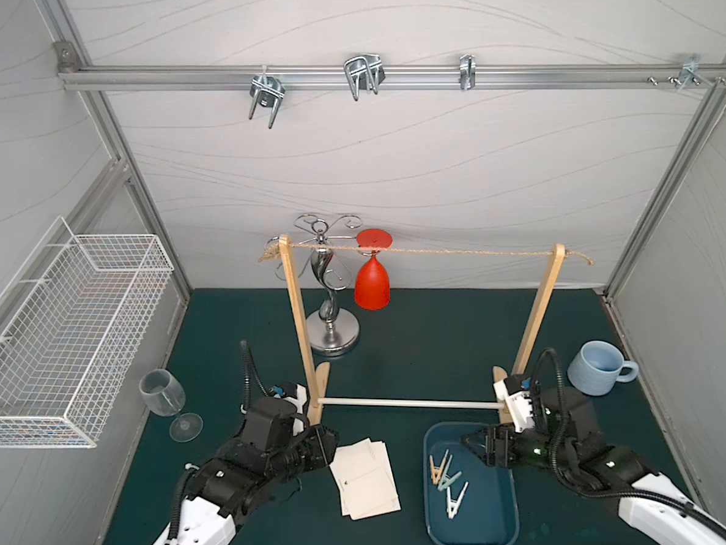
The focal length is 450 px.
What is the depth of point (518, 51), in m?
0.815
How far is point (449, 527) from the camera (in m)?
0.835
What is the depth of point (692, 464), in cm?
97.9
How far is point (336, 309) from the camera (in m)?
1.079
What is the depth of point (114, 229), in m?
0.956
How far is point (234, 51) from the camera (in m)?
0.804
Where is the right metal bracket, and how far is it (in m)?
(690, 75), 0.793 m
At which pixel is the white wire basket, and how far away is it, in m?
(74, 319), 0.751 m
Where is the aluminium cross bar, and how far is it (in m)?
(361, 72), 0.785 m
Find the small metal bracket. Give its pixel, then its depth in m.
(466, 76), 0.800 m
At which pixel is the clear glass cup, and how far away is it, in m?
(164, 395), 0.882 m
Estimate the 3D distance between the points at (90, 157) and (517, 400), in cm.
92.0
